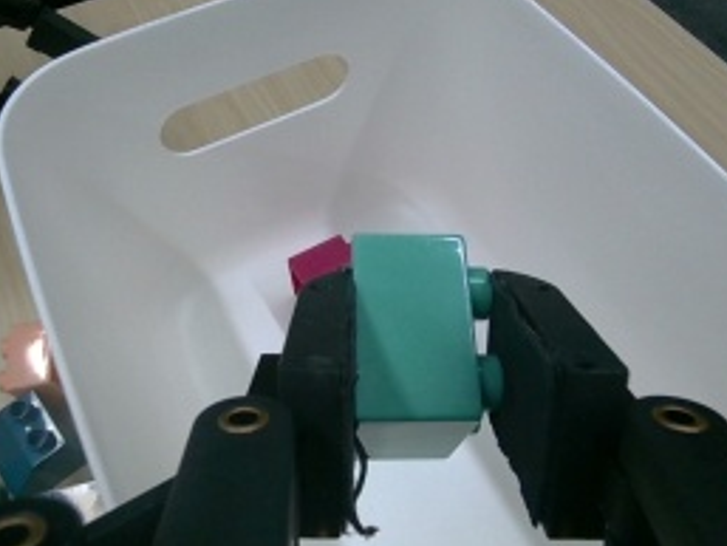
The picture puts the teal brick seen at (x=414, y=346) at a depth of 9.5cm.
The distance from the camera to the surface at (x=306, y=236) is 33.1cm.
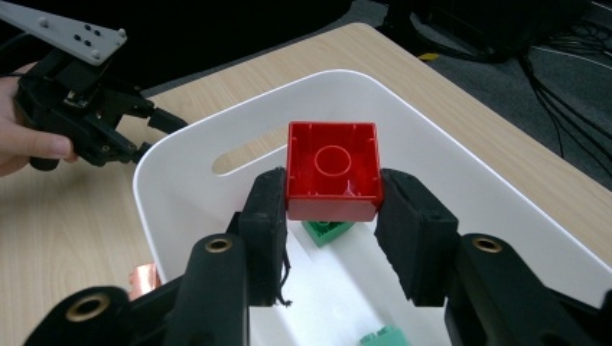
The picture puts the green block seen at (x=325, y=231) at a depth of 29.3cm.
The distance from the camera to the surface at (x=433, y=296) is 7.8cm.
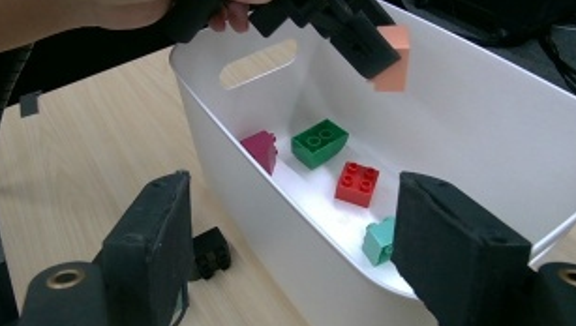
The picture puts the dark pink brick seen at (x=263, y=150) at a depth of 38.3cm.
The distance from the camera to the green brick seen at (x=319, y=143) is 40.1cm.
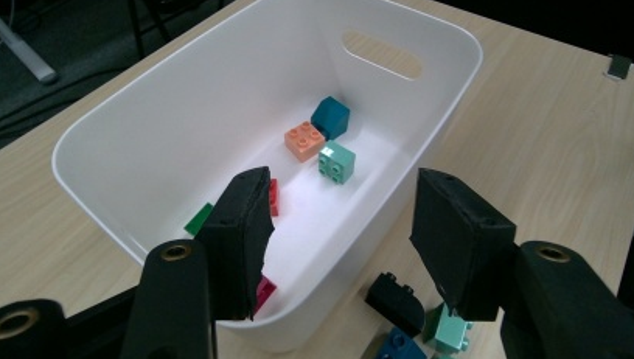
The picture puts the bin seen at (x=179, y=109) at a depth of 26.6cm.
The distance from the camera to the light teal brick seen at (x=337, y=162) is 32.1cm.
